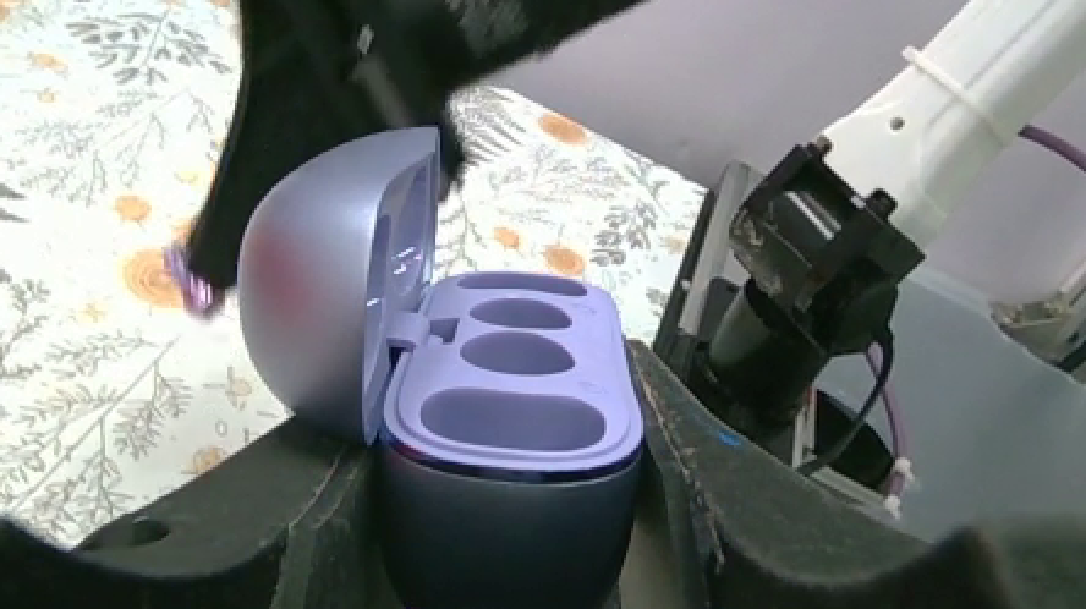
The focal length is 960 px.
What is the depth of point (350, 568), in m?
0.09
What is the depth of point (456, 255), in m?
0.57
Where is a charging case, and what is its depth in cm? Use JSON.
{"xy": [485, 387], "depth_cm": 10.0}
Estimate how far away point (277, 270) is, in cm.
9.4
